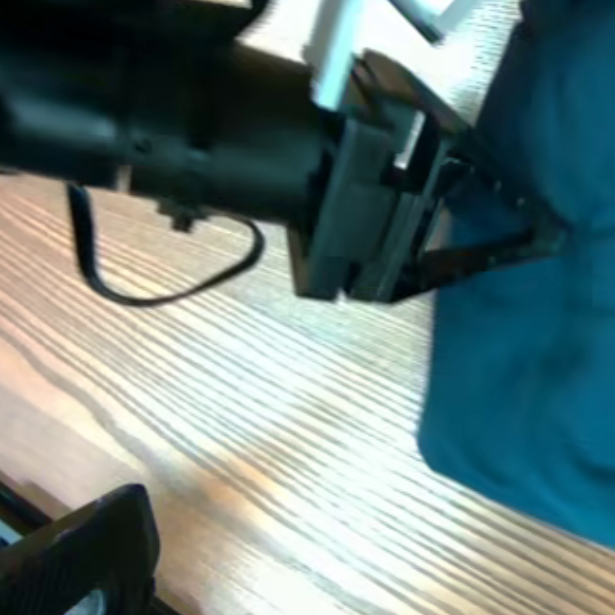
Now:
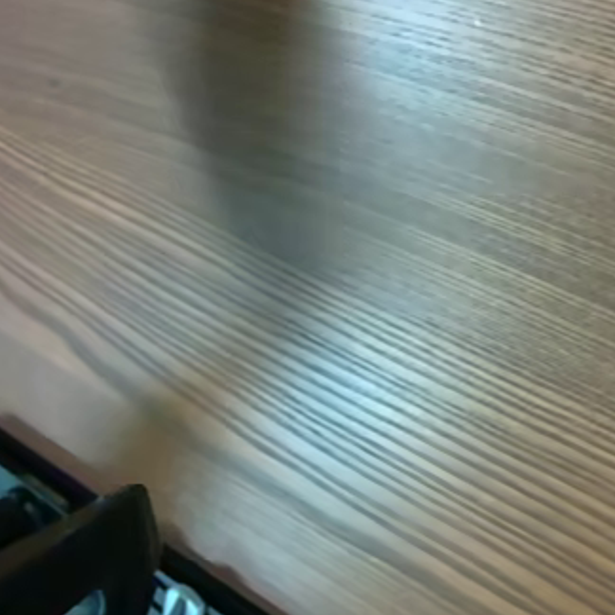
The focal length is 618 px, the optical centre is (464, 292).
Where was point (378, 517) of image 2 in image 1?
[396, 590]
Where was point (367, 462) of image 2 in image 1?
[385, 535]
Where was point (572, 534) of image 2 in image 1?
[589, 610]
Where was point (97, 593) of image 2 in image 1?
on the gripper
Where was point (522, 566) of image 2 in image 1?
out of view
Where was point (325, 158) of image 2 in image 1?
hidden
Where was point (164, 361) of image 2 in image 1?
[187, 432]
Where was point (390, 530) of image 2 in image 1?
[407, 604]
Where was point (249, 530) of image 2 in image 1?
[266, 602]
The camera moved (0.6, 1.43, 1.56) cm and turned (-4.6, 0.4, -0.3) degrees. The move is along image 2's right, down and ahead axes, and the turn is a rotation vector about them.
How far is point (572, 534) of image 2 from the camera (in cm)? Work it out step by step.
In image 1: (589, 610)
Lens distortion: small
With the camera's turn undone = (589, 610) rotated by (4.6, -0.4, 0.3) degrees = (579, 550)
Parallax in y = 550 - 534 = 16 px
Pixels from centre = 550 - 292 = 258 px
Depth = (focal length × move down - pixels from centre × move ahead) / parallax = (618 × 1.43 - 258 × 1.56) / 16 = (883.74 - 402.48) / 16 = 481.26 / 16 = 30.1 cm
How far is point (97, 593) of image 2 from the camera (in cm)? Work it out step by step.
In image 1: it moves with the camera, so can't triangulate
Depth ≈ 7.9 cm
